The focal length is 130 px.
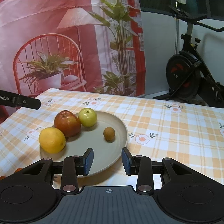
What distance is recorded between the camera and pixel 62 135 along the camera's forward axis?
248mm

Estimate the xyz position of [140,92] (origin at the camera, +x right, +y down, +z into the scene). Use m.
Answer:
(0.239, -0.167, 1.068)

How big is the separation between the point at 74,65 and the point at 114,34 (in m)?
0.341

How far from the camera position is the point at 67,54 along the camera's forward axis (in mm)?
655

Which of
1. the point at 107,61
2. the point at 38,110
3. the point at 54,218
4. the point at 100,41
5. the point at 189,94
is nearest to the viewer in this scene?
the point at 54,218

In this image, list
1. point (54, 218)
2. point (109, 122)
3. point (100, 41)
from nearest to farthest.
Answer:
point (54, 218) < point (109, 122) < point (100, 41)

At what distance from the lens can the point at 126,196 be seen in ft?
0.163

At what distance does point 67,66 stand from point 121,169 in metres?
0.660

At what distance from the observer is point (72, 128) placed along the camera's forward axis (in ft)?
0.894

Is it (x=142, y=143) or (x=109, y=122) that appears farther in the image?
(x=109, y=122)

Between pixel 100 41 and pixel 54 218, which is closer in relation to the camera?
pixel 54 218

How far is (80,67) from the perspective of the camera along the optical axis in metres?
0.731

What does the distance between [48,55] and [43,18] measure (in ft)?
0.736

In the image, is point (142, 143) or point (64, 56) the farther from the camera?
point (64, 56)

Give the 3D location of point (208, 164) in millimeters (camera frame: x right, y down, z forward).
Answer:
(191, 99, 183)

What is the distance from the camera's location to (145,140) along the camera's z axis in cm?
26.7

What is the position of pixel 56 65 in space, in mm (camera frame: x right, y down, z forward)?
(-310, -267, 647)

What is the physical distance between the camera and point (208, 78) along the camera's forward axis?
2.258 ft

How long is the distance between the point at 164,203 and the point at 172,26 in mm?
1679

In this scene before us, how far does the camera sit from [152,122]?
31.6cm

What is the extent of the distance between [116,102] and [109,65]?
485 millimetres

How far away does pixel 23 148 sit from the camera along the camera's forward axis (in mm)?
278

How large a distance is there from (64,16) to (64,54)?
231 mm
